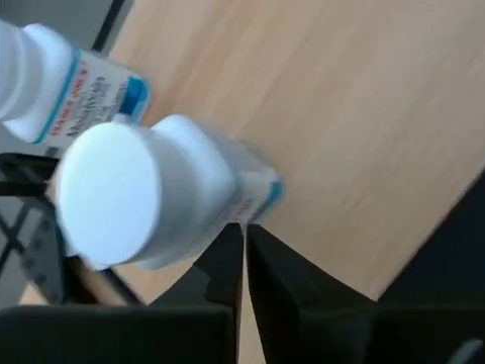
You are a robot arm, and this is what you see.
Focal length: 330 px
<question>Sweeping across the image from its left edge, which of the white bottle @ (22, 81) or the white cap @ (125, 181) would the gripper draw level with first?</question>
<answer>the white bottle</answer>
<question>Which of the white bottle @ (22, 81) or the white cap @ (125, 181) sits with a smaller gap to the image's lower border?</question>
<answer>the white cap</answer>
<question>If you swept your gaze across the photo from one side edge to the other, which edge, right or left, should you start from to reach the white bottle @ (22, 81) as early as possible?</question>
<answer>left</answer>
<question>Pulled directly away from the camera, would the white cap @ (125, 181) lead the way ahead of the white bottle @ (22, 81)?</question>
<answer>no</answer>
